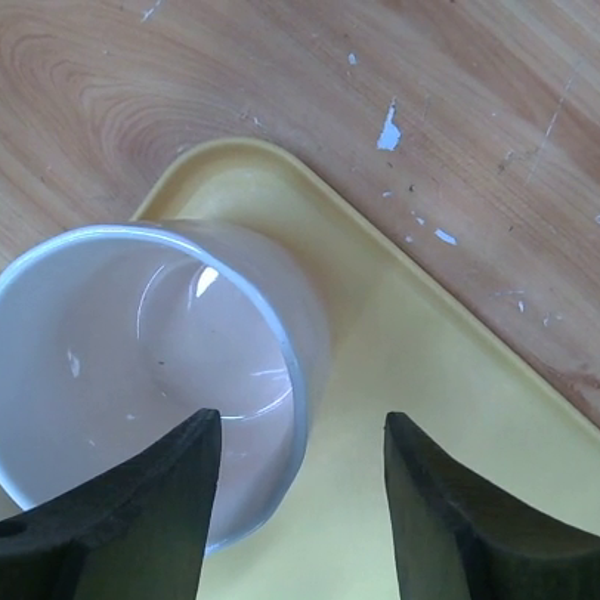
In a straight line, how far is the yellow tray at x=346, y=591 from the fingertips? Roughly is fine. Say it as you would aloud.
Five inches.
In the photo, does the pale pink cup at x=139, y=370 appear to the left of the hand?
Yep.
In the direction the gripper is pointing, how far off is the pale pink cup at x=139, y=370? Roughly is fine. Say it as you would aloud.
Two inches.
